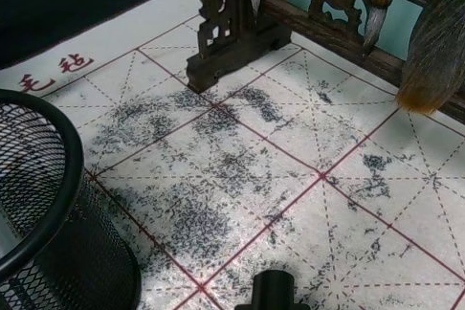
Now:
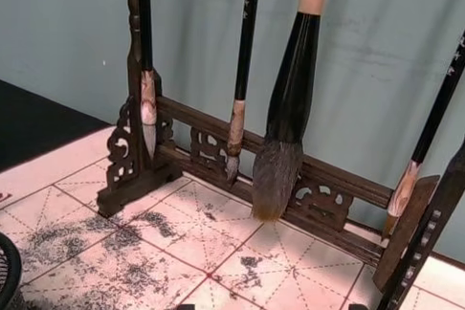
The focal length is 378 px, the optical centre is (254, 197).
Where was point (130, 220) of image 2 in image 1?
[226, 97]
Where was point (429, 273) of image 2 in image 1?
out of view
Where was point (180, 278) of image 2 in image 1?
[286, 177]
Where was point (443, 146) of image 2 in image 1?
out of view
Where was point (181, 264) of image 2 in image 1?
[287, 158]
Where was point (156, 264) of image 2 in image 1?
[256, 156]
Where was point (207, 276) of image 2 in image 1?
[319, 176]
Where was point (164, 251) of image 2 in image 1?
[266, 139]
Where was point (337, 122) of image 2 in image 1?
out of view
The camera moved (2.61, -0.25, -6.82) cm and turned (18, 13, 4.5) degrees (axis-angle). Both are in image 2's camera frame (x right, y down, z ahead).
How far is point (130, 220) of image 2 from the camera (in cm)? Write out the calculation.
In image 1: (226, 97)
Lens distortion: small
With the camera's turn undone = (226, 97) rotated by (-18, -13, -4.5) degrees = (135, 223)
Shift in x = 135 - 130 = 5 px, too small to triangulate
Estimated depth: about 34.1 cm
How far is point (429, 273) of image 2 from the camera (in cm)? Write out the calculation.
In image 1: out of view, so can't triangulate
Estimated depth: about 32.9 cm
